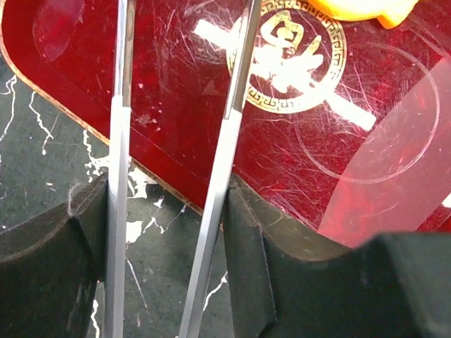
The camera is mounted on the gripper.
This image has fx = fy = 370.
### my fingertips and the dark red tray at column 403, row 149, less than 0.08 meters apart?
no

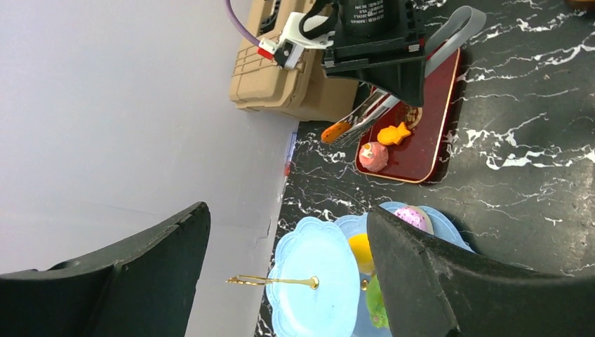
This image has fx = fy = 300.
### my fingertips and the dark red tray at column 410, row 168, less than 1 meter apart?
yes

